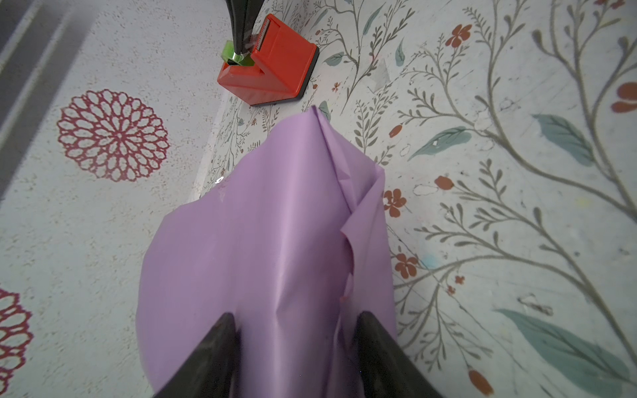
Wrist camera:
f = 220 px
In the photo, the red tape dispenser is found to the left of the gripper.
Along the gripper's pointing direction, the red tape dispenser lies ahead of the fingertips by 9.1 inches.
